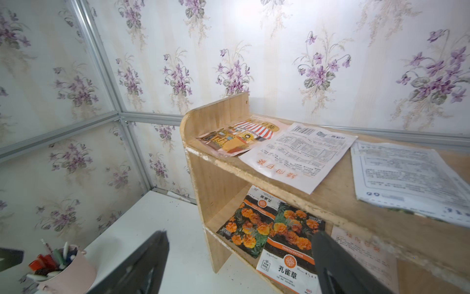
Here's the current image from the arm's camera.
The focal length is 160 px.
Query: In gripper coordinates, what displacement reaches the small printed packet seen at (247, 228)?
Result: 2.2cm right; 24.6cm down; 20.4cm forward.
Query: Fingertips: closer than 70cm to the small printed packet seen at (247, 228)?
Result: Yes.
